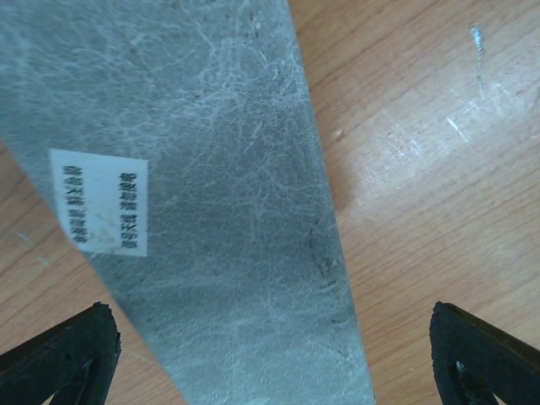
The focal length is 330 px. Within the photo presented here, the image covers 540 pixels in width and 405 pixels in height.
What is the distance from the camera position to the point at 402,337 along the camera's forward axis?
0.161 meters

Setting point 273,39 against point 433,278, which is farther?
point 433,278

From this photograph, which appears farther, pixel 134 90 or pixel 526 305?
pixel 526 305

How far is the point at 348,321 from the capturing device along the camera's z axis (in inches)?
3.97

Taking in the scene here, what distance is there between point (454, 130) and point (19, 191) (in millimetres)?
148

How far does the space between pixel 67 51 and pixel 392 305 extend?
0.490ft

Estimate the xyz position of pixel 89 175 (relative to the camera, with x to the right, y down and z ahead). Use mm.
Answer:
(-39, -6, 72)

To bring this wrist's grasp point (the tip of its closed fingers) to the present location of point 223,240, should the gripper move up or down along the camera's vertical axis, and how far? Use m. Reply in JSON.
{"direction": "up", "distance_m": 0.026}

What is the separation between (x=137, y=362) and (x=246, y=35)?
0.152m

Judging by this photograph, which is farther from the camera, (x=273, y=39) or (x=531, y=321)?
(x=531, y=321)

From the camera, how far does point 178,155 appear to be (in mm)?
71

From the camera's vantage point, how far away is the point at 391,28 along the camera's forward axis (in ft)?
0.313

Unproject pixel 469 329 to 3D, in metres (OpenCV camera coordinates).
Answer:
(0.047, 0.029, 0.076)

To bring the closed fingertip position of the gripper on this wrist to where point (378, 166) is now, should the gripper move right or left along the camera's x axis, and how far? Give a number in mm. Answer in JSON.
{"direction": "right", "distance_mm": 38}

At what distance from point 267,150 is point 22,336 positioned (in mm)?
143

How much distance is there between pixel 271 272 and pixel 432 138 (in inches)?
2.86

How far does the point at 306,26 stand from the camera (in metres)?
0.093

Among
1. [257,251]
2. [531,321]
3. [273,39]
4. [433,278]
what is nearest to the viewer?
[273,39]

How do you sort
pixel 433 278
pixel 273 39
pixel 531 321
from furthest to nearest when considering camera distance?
pixel 531 321 > pixel 433 278 > pixel 273 39

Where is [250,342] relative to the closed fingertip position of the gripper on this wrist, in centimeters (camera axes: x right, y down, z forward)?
(-0.7, 0.8, 0.6)

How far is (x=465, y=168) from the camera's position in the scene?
11.9cm

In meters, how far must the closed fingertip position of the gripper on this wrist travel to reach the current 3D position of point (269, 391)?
0.036

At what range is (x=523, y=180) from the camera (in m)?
0.124

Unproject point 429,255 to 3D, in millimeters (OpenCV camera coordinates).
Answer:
(68, 22, 137)

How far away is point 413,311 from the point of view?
0.153m

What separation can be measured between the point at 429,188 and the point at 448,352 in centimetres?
5.9

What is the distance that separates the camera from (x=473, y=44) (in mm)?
99
